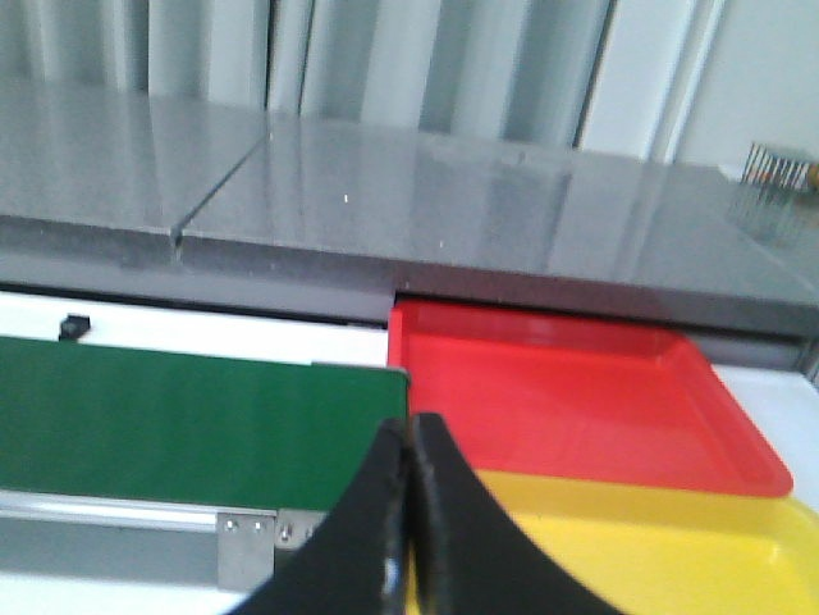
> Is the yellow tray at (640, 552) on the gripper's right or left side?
right
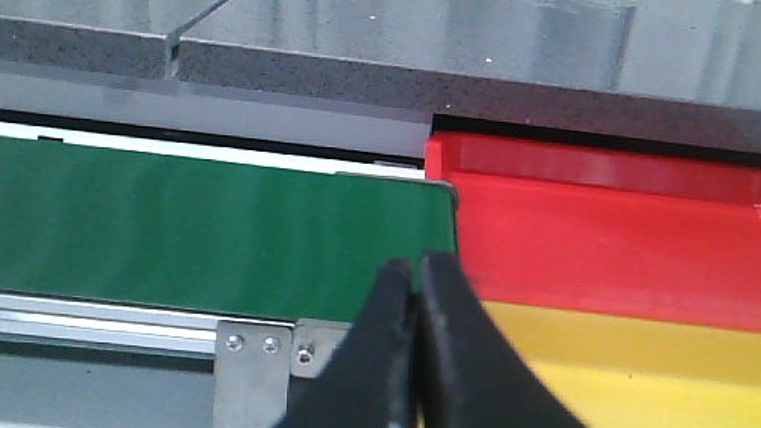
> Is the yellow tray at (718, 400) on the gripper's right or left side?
right
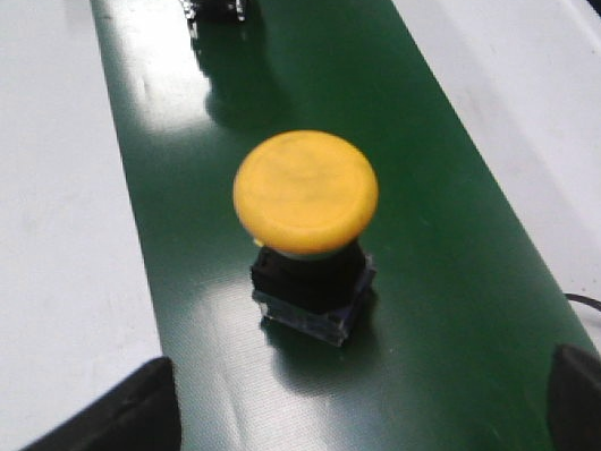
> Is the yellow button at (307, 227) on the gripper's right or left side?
left
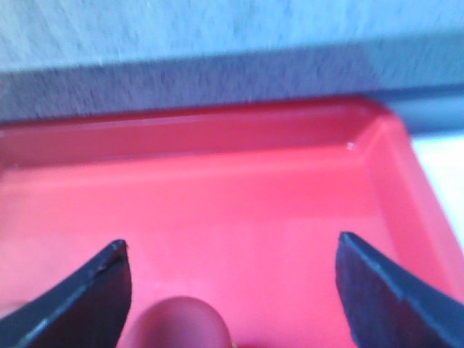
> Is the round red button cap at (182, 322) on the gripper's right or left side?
left
